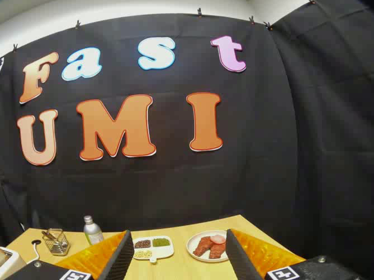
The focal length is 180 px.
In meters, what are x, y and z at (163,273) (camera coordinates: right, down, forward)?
(-0.065, 0.446, 0.395)

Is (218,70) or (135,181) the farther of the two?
(218,70)

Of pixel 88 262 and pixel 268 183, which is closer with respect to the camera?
pixel 88 262

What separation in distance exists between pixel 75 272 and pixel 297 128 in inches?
41.07

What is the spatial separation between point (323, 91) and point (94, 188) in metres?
1.279

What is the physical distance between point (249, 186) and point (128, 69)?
886 millimetres

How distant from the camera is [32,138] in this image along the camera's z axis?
2.408 feet

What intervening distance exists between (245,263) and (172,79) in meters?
0.862

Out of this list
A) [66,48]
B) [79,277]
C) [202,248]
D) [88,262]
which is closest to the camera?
[79,277]

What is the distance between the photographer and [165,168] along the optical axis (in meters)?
0.802

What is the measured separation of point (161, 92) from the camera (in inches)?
32.10

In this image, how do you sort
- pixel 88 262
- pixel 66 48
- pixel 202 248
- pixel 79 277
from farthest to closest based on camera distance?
1. pixel 66 48
2. pixel 202 248
3. pixel 88 262
4. pixel 79 277

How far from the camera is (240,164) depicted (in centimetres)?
84.5

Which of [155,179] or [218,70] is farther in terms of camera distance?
[218,70]

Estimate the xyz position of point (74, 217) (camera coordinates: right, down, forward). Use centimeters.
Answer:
(-59.3, 45.2, 74.9)

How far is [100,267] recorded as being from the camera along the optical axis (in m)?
0.071

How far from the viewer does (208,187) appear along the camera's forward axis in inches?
32.32

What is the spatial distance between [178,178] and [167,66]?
620 millimetres

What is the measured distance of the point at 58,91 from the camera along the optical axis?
75.9cm

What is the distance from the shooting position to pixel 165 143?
0.805m

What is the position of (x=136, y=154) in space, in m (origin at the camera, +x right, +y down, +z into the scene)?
(-0.222, 0.072, 0.785)

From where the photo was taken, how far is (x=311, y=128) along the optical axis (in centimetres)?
78.2

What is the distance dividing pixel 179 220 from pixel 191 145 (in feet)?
1.368
